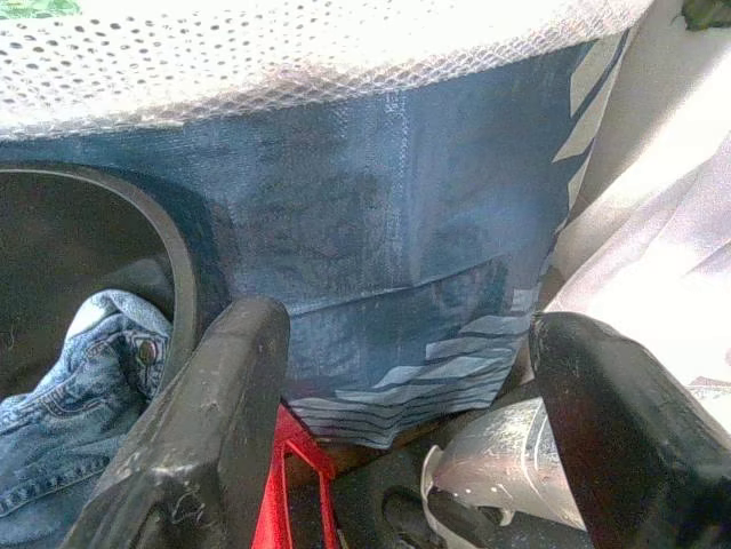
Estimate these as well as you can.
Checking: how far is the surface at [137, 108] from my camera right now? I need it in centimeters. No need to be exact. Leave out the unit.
26

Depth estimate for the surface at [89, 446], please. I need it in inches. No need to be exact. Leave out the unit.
11

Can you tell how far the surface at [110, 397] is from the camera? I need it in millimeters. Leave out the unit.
303

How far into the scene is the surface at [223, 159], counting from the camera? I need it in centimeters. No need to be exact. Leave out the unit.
31

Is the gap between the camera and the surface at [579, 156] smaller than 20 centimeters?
No.

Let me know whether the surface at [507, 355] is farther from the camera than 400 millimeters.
Yes.

